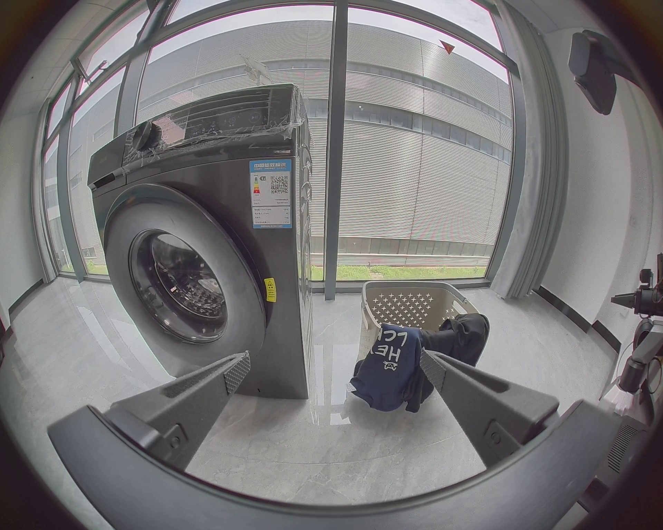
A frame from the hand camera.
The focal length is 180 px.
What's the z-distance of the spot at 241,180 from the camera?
0.25 m.
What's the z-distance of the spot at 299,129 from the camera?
0.24 m.
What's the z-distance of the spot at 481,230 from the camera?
1.19 m.
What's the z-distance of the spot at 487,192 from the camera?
1.06 m.
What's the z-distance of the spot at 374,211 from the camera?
1.09 m.
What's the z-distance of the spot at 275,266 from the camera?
0.32 m.
